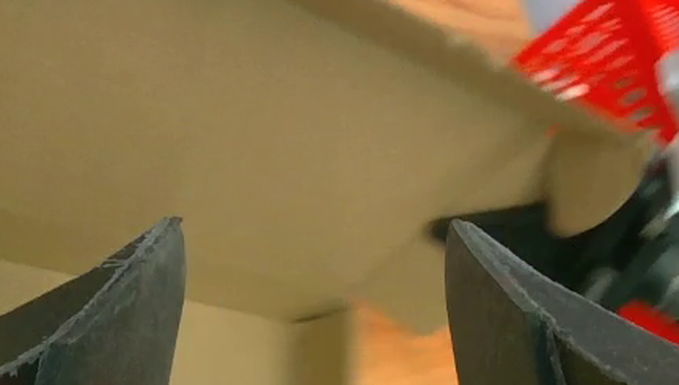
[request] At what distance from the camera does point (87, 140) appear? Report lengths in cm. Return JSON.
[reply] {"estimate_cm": 30.3}
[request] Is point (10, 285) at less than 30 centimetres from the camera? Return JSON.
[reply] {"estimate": false}
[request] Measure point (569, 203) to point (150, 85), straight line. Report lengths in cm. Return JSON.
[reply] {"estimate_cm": 21.0}
